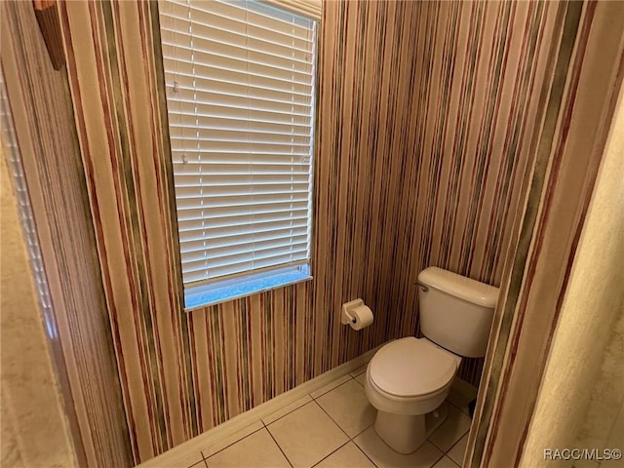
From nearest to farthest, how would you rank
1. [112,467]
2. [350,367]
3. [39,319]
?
[39,319] → [112,467] → [350,367]

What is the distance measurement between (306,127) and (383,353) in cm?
119

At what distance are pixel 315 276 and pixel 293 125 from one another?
786 millimetres

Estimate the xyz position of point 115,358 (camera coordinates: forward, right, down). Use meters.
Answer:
(1.15, -0.75, 0.48)

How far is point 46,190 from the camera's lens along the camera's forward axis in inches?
22.0

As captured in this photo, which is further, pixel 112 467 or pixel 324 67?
pixel 324 67

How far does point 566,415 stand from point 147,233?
1603 mm

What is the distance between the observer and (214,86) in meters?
1.17

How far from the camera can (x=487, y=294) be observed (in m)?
1.47

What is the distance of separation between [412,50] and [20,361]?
6.72 ft

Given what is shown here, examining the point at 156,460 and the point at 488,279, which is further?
the point at 488,279

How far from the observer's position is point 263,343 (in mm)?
1548

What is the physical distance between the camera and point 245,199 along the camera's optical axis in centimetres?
135

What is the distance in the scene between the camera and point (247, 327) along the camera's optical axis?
1.46m

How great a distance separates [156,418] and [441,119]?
2.08 metres

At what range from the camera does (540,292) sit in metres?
0.54

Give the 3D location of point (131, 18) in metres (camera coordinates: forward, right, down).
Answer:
(0.98, -0.59, -0.70)

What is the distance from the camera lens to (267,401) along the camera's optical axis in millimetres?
1646

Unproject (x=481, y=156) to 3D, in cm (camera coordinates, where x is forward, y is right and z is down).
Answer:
(158, 89, -41)

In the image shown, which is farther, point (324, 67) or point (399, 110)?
point (399, 110)

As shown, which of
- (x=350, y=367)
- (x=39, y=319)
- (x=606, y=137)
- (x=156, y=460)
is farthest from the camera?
(x=350, y=367)

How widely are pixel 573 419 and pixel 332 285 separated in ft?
3.73

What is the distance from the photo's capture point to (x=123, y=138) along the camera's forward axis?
103 centimetres
